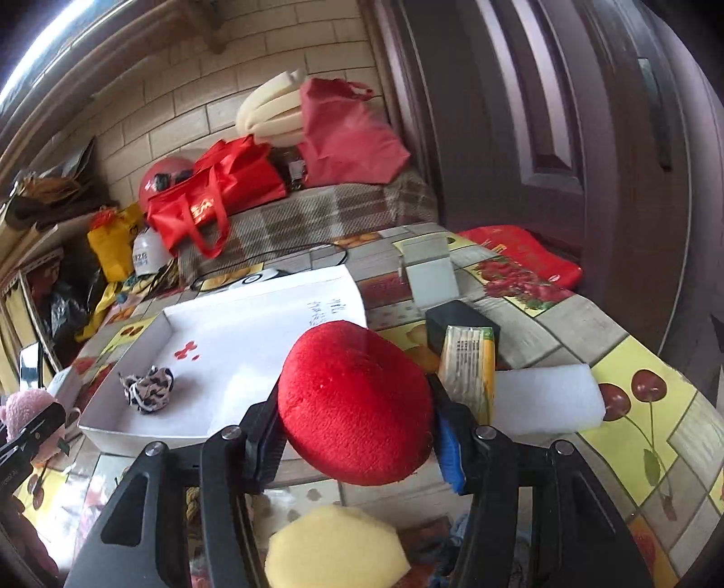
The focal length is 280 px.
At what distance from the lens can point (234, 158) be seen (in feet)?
1.913

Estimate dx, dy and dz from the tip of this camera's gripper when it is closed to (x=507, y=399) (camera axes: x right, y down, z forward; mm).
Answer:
(96, 24, 27)

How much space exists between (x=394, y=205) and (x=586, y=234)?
45.6 cm

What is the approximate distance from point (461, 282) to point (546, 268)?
1.057ft

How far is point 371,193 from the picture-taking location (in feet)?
2.103

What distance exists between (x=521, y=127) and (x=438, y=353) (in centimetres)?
62.4

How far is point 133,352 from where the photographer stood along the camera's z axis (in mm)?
276

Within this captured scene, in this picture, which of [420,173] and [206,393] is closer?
[206,393]

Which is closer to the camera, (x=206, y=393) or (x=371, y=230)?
(x=206, y=393)

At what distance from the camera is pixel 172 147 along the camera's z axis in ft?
2.528

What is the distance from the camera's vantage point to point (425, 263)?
312mm

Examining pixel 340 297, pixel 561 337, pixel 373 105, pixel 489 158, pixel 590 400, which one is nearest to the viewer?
pixel 590 400

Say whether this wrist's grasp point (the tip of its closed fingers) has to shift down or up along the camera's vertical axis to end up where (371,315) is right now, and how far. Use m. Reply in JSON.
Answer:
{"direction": "up", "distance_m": 0.027}

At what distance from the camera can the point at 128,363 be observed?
0.853 feet

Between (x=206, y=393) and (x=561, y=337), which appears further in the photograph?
(x=206, y=393)

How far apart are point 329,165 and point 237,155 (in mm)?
240

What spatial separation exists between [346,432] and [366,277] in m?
0.355

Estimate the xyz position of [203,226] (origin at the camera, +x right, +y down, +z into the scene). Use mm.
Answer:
(-403, -208, 626)

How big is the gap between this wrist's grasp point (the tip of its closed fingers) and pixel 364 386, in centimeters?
4.7

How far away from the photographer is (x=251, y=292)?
0.366 meters

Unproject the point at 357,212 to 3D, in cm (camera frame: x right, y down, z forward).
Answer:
(-0.3, -23.4, 66.5)

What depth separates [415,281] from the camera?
314 millimetres

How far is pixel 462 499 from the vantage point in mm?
123

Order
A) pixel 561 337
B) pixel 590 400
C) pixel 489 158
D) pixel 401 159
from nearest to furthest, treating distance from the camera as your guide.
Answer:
pixel 590 400
pixel 561 337
pixel 401 159
pixel 489 158

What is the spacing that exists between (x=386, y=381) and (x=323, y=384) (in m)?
0.020

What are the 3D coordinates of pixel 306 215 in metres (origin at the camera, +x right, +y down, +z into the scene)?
(-0.132, -0.230, 0.673)

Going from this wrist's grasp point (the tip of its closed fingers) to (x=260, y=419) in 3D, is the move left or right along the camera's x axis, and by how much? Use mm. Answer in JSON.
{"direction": "left", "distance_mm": 33}
